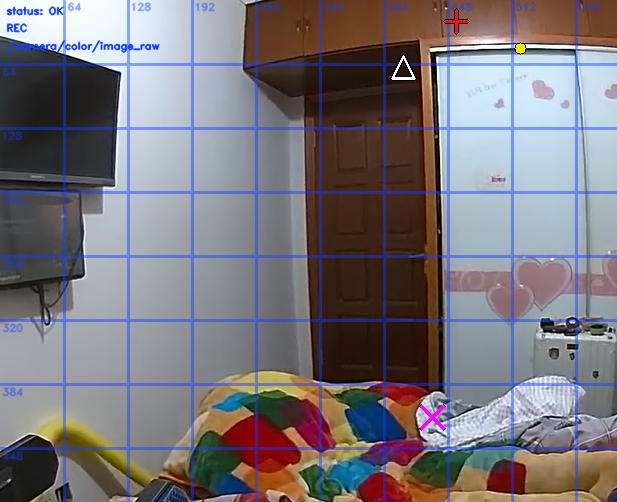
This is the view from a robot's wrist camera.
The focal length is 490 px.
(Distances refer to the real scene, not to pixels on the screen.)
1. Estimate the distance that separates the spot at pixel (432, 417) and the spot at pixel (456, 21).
The vector from the spot at pixel (432, 417) to the spot at pixel (456, 21) has a length of 7 feet.
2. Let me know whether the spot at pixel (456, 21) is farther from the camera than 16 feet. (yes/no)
No
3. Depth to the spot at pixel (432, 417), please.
The spot at pixel (432, 417) lies at roughly 4 feet from the camera.
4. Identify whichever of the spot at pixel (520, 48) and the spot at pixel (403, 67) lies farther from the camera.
Looking at the spot at pixel (520, 48) and the spot at pixel (403, 67), the one further back is the spot at pixel (403, 67).
